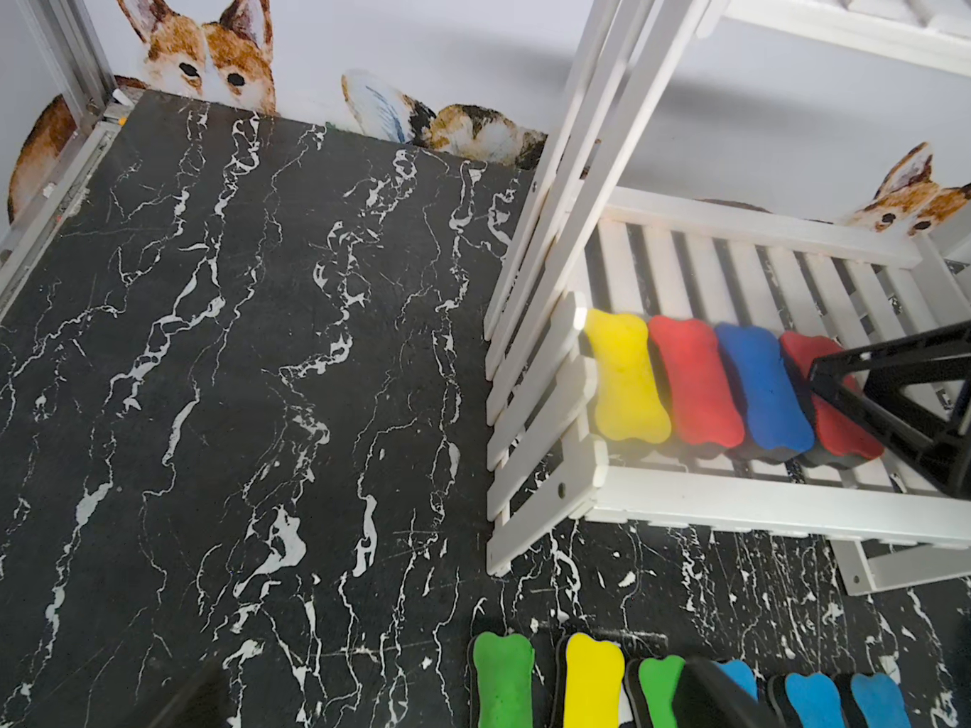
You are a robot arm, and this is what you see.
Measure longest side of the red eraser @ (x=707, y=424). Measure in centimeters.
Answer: About 6.9 centimetres.
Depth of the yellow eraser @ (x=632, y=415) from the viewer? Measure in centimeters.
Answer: About 22.1 centimetres.
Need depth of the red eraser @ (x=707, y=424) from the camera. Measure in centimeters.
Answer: About 22.5 centimetres.
